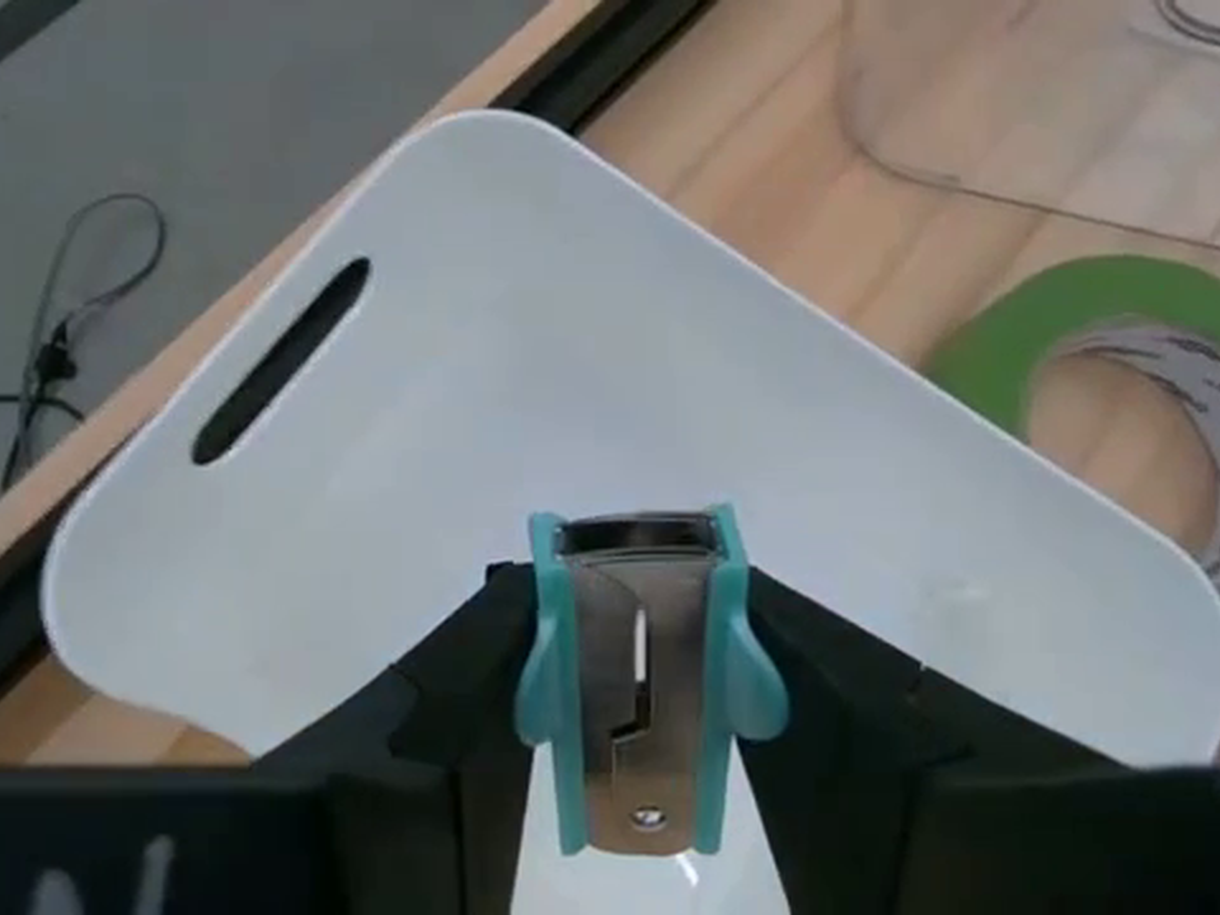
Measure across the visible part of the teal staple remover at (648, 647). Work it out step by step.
Physical size ≈ 4.3 cm
Edge pixels: (643, 515), (658, 855)
Apparent size = √((658 − 643)² + (855 − 515)²) = 340 px
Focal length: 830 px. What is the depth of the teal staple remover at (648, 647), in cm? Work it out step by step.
Depth = focal length × physical size / apparent size = 830 × 4.3 / 340 = 10.5 cm
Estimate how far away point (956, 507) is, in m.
0.188
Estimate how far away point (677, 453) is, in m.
0.233
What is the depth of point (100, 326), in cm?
109.1
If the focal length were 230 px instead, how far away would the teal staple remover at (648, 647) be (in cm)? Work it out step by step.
Depth = focal length × physical size / apparent size = 230 × 4.3 / 340 = 2.9 cm
